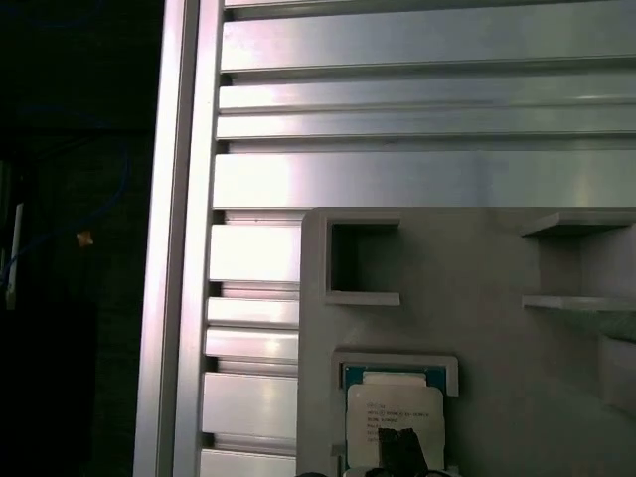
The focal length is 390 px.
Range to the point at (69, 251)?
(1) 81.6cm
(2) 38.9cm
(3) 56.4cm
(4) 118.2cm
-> (4)
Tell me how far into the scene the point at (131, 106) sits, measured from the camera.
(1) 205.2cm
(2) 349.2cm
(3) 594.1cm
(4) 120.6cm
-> (4)
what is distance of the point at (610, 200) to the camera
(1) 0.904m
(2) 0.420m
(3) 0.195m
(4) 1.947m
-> (3)
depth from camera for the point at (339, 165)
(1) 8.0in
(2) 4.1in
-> (1)
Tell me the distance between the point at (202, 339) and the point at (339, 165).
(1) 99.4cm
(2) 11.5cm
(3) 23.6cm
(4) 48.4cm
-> (2)
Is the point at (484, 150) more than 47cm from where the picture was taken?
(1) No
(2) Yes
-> (1)
